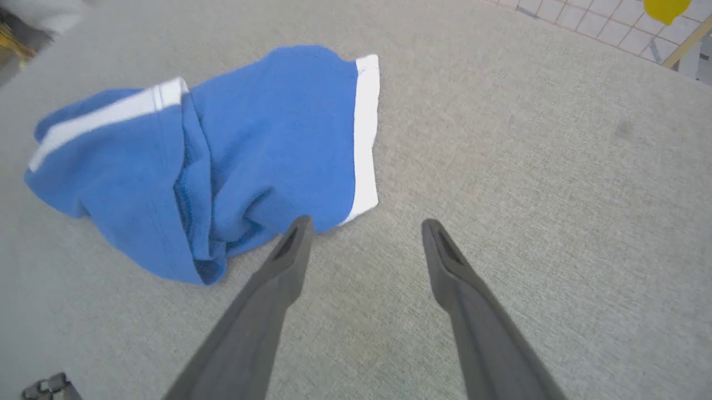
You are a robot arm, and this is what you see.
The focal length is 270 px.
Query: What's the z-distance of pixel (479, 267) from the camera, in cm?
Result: About 16.0 centimeters from the camera.
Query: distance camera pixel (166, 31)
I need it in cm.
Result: Depth: 28.7 centimeters.
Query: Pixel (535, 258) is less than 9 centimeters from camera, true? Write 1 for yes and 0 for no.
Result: 0
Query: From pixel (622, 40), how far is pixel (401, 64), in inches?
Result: approx 26.6 inches
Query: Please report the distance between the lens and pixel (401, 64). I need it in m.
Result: About 0.229 meters from the camera.
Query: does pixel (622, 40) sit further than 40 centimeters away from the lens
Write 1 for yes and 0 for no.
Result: 1
